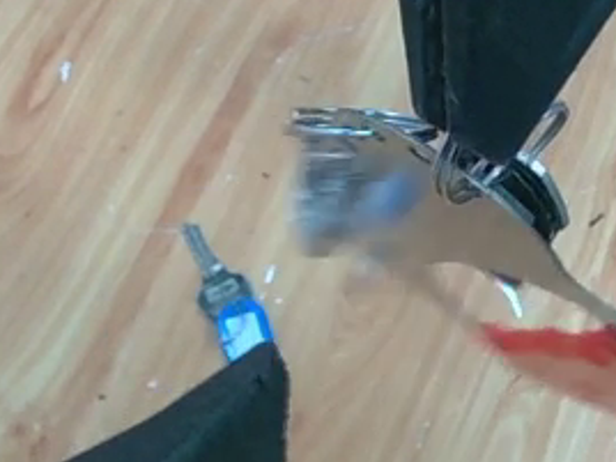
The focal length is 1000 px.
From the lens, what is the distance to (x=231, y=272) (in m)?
0.466

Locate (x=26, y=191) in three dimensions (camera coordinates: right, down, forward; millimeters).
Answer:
(-129, -18, 493)

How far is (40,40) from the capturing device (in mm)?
529

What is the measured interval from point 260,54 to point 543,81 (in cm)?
41.0

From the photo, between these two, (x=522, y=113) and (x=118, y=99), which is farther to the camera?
(x=118, y=99)

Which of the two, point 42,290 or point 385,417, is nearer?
point 385,417

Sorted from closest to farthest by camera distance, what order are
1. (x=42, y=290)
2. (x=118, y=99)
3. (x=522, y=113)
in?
(x=522, y=113), (x=42, y=290), (x=118, y=99)

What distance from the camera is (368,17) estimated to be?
0.517 meters

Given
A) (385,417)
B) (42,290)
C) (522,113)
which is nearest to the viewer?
(522,113)

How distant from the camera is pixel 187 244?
0.475 meters

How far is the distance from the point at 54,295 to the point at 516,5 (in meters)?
0.393

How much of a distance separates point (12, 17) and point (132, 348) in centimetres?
19.3

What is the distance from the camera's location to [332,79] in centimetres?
50.5

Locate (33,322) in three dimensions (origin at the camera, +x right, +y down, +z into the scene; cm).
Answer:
(-12.0, 4.1, 46.7)

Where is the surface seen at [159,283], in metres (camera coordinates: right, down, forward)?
(-0.065, 0.024, 0.469)

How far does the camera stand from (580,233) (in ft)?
1.506

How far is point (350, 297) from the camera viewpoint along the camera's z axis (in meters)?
0.456

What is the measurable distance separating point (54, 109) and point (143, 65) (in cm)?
4.8

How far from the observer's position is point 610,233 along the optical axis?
0.457 m

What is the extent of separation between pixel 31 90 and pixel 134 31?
59 mm

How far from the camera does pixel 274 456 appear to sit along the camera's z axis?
0.464 ft

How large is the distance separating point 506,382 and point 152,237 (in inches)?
6.95

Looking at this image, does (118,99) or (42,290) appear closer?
(42,290)
